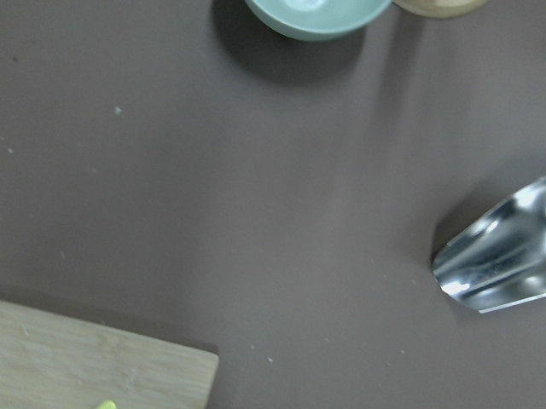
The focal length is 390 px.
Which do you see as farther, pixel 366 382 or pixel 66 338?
pixel 366 382

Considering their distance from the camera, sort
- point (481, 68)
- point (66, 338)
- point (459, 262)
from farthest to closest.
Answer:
point (481, 68) → point (459, 262) → point (66, 338)

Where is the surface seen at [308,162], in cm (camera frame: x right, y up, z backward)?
(3.0, 3.6, -34.3)

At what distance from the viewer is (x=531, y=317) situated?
0.365 m

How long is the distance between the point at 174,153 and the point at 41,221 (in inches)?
4.69

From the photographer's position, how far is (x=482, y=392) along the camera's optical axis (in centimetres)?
35.8

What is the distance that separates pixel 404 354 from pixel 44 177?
1.116ft

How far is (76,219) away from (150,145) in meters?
0.085

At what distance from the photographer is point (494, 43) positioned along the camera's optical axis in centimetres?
36.6

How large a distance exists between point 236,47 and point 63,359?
288mm

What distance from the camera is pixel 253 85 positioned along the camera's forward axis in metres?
0.339

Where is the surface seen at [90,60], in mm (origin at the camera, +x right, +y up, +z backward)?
(-151, 117, -323)

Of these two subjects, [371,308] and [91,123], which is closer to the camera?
[91,123]

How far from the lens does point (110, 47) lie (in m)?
0.325

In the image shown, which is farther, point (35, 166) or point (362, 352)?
point (362, 352)

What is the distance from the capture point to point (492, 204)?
0.362 meters

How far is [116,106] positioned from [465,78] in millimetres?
310

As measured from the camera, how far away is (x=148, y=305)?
1.067 feet

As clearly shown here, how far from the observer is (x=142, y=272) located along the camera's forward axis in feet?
1.067

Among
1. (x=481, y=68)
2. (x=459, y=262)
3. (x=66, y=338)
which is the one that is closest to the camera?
(x=66, y=338)

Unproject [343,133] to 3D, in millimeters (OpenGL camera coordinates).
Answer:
(61, 62, -347)

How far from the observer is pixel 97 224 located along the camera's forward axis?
322 mm

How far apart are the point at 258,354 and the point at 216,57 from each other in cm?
25.6
